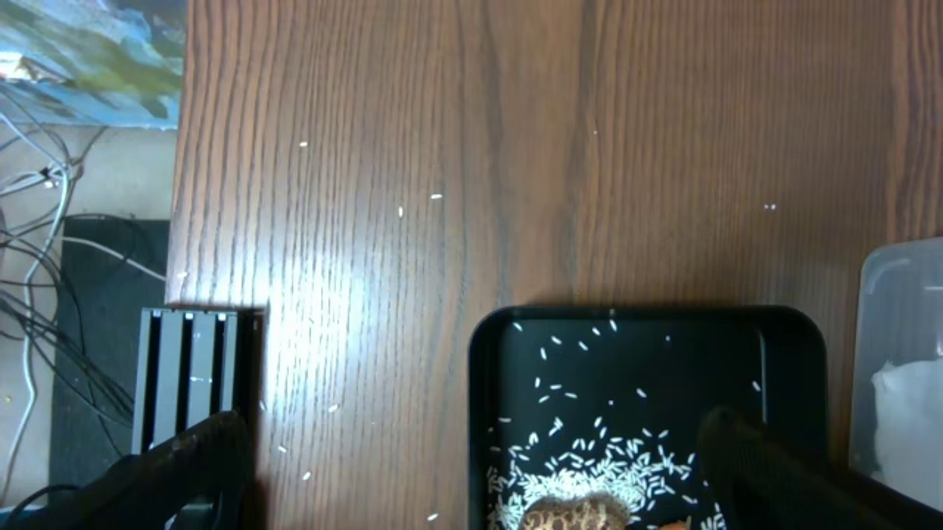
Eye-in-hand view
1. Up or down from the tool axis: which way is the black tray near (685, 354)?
down
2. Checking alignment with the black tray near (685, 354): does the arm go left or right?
right
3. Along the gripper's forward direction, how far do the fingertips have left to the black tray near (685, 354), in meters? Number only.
0.164
